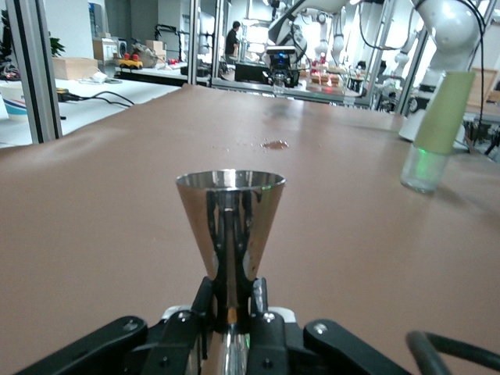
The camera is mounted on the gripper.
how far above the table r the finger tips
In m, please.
I'd estimate 0.095 meters.

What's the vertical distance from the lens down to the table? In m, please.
The camera is at 0.221 meters.

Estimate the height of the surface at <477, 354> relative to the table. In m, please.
Its height is 0.022 meters.

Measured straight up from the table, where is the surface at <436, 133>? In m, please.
It's 0.119 meters up.

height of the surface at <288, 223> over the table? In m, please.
It's 0.000 meters up.

